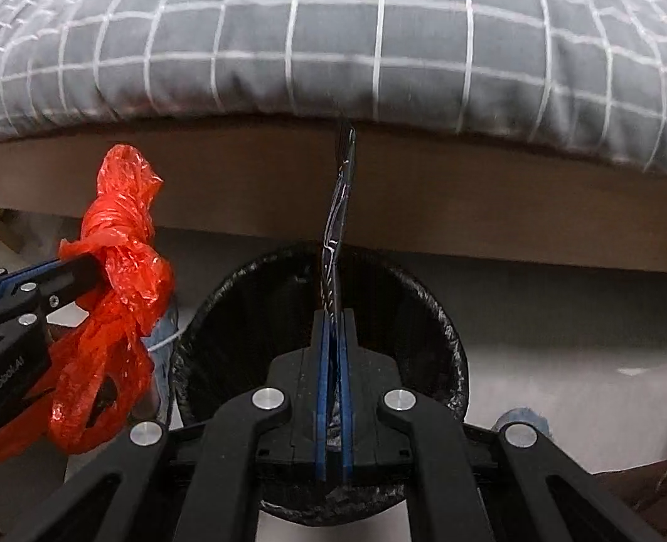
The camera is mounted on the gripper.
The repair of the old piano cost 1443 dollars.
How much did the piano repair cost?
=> 1443 dollars
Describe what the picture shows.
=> A black gripper holds a thin, dark, shiny piece of plastic above a lined black bin beside a bed with grey checked bedding, while a second gripper on the left holds a knotted red plastic bag.
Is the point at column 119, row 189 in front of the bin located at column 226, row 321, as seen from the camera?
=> yes
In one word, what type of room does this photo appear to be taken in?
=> Bedroom
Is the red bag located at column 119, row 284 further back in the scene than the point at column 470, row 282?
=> no
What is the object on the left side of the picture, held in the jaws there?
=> It is a knotted red plastic bag.
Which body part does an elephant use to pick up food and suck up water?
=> An elephant uses its trunk.
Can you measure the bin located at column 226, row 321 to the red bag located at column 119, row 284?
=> approx. 0.257 m
